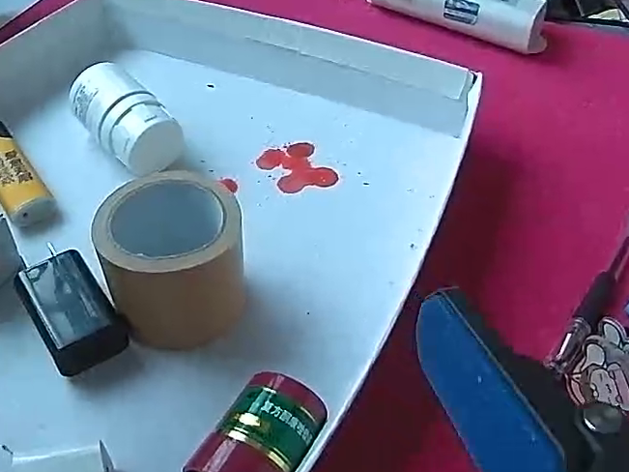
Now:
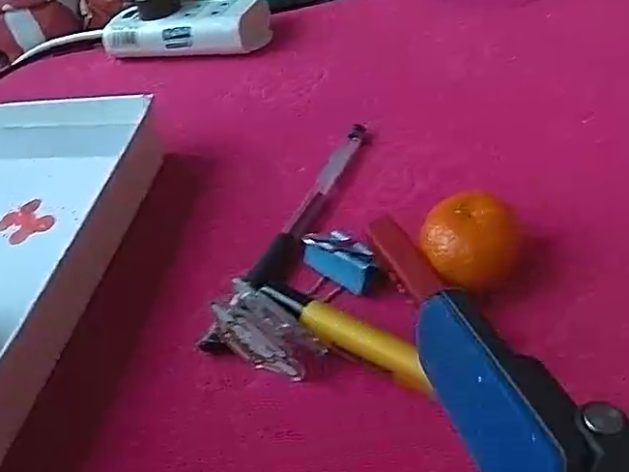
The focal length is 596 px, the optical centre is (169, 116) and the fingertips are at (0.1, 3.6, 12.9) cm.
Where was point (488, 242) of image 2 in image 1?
out of view
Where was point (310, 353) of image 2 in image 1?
out of view
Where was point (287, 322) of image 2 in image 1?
out of view
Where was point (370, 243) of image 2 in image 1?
out of view
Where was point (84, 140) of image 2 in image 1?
[361, 90]
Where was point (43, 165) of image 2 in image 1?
[308, 103]
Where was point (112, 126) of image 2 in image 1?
[413, 88]
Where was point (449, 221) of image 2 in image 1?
out of view
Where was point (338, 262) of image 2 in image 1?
out of view
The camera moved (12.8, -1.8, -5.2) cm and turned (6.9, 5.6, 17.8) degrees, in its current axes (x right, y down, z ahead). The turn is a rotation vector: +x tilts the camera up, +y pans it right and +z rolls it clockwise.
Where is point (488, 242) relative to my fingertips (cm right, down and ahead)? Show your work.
In image 1: out of view, so can't triangulate
Estimated depth ≈ 18.6 cm
Right of the camera ≈ 11.3 cm
Down from the camera ≈ 4.5 cm
From the fingertips = (right, down, depth) − fingertips = (11.3, 4.5, 18.6) − (0.1, 3.6, 12.9) = (11.2, 0.9, 5.7) cm
Is that point where the fingertips would close? no
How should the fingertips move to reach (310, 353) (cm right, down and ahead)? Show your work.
In image 1: out of view, so can't triangulate
Estimated depth ≈ 20.0 cm
Right of the camera ≈ 5.1 cm
Down from the camera ≈ 8.6 cm
From the fingertips = (right, down, depth) − fingertips = (5.1, 8.6, 20.0) − (0.1, 3.6, 12.9) = (5.0, 5.0, 7.1) cm
Is that point where the fingertips would close? no
